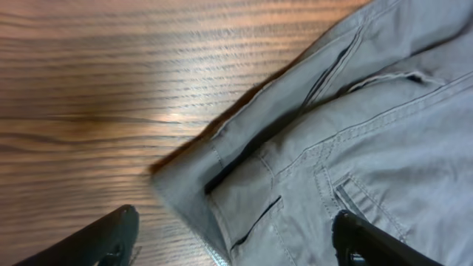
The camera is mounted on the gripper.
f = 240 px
Right now, the grey cloth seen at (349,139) is 10.9 cm from the gripper tips.
